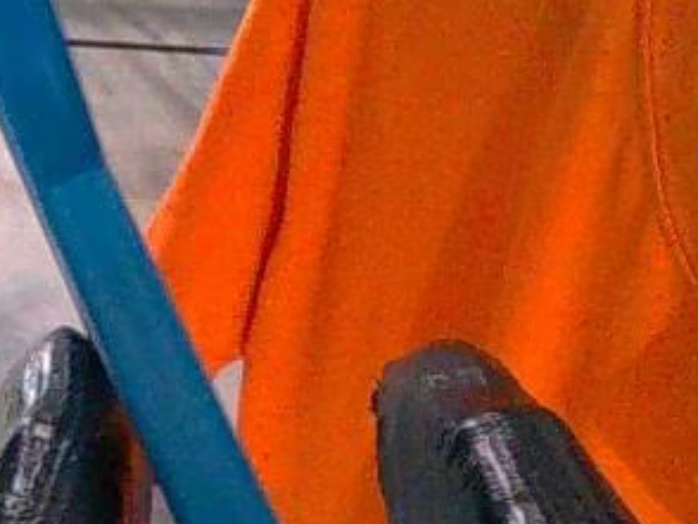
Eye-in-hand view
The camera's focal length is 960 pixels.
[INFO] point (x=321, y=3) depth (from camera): 27 cm
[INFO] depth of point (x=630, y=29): 23 cm
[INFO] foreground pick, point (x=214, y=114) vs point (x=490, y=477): point (x=490, y=477)
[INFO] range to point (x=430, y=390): 9 cm
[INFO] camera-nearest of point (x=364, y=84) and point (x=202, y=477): point (x=202, y=477)
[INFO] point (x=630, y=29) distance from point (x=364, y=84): 8 cm
